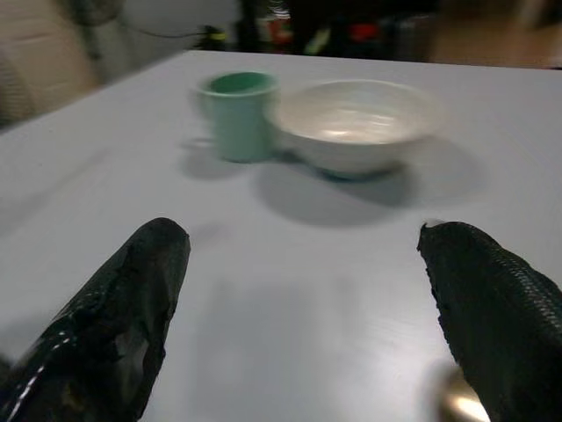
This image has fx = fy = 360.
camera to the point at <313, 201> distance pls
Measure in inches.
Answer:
13.2 inches.
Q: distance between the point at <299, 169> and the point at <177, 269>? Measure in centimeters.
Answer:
29.4 centimeters.
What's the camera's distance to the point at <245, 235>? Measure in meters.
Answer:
0.304 meters.
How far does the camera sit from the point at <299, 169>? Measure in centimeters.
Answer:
37.8 centimeters.
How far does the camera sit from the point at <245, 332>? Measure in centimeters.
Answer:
22.9 centimeters.
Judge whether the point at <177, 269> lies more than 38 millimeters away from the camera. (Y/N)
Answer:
Y.
